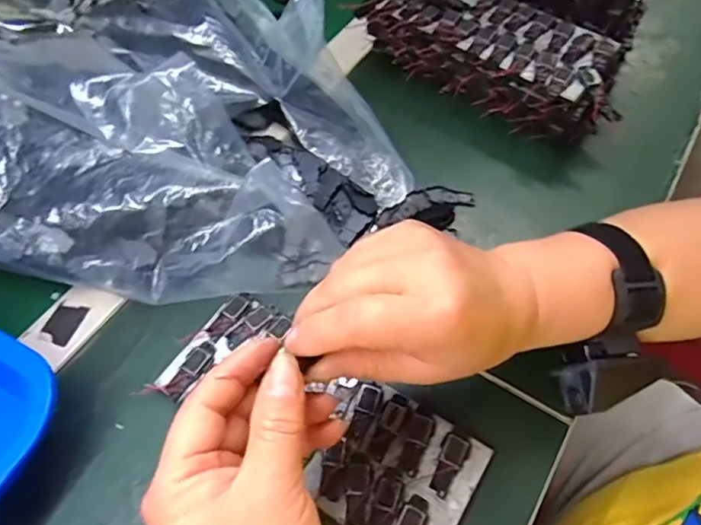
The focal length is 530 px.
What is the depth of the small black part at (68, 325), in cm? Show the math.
Opposite edges: (82, 305), (55, 344)
Actual size ≈ 3.2 cm
Apparent size = √((82 − 55)² + (344 − 305)²) = 47 px
Depth = focal length × actual size ÷ apparent size = 530 × 3.2 ÷ 47 = 36.1 cm
